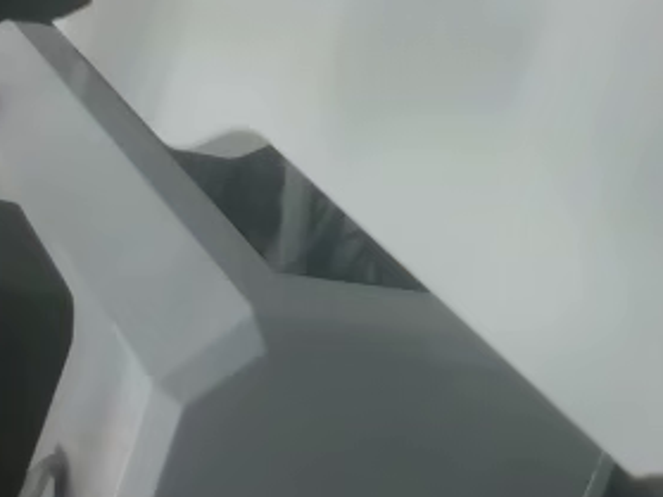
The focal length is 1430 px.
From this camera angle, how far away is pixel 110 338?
96.1cm

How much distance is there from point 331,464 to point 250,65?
63.1cm

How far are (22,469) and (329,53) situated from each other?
0.569 feet

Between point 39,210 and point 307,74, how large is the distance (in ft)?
2.821

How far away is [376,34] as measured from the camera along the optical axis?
1.006 ft

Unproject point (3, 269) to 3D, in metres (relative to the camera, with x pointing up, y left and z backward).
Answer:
(-0.006, 0.098, -0.429)

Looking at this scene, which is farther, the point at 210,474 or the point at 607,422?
the point at 210,474

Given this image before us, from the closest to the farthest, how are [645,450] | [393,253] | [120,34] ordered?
[645,450] < [393,253] < [120,34]

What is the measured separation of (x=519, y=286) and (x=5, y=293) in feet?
0.679

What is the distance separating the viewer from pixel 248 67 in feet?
1.172

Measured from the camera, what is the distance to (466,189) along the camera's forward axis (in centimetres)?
27.2

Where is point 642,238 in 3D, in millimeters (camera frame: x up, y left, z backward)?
(2, -50, -231)

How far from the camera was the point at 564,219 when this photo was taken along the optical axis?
247mm

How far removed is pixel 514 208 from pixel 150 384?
2.189ft

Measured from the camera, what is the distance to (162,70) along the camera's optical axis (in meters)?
0.403

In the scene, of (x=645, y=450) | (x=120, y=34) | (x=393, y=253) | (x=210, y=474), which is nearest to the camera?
(x=645, y=450)

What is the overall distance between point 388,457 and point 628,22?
0.760 m

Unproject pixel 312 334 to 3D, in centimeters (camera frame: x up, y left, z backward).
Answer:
(-5.5, 1.2, -91.7)

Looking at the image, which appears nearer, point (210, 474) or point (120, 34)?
point (120, 34)

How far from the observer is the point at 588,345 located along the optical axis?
9.40 inches

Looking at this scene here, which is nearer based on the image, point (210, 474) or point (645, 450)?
point (645, 450)

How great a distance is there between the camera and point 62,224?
1.119 m

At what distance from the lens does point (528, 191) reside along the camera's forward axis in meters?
0.256
